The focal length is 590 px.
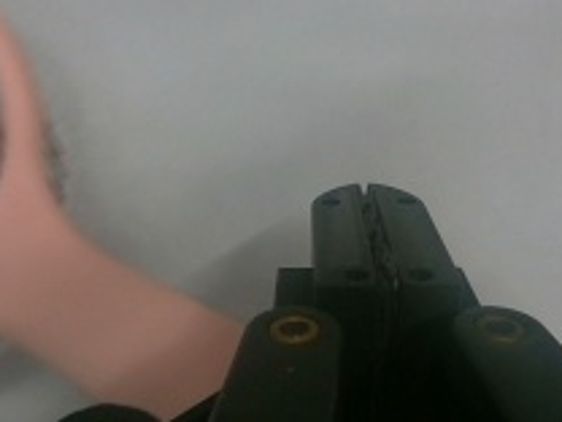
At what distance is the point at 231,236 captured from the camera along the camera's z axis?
128 mm

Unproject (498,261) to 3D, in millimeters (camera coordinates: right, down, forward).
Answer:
(48, 11, 127)

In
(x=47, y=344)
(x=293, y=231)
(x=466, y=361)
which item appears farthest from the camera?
(x=293, y=231)

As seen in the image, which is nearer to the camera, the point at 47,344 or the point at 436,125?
the point at 47,344

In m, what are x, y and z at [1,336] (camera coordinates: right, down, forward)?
(-0.045, 0.021, 0.097)

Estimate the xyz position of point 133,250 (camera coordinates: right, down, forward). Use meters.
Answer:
(-0.031, 0.008, 0.127)

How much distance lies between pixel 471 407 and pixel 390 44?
107 mm

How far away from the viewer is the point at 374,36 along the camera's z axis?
0.15 meters

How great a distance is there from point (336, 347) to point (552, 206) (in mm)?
87

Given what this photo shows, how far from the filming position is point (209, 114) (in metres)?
0.14

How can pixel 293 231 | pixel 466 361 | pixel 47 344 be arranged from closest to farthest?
pixel 466 361, pixel 47 344, pixel 293 231

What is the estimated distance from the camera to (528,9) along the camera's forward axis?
6.17 inches

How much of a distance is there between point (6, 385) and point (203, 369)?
0.05 metres

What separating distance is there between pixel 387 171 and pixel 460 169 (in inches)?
0.69

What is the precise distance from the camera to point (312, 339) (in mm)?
70

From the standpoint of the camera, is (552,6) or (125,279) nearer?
(125,279)

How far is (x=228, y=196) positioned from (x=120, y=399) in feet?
0.20

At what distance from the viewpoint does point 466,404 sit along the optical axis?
68mm

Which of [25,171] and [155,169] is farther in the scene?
[155,169]

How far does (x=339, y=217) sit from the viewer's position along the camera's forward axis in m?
0.09

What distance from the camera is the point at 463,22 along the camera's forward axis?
154 millimetres

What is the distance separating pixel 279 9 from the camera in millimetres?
155
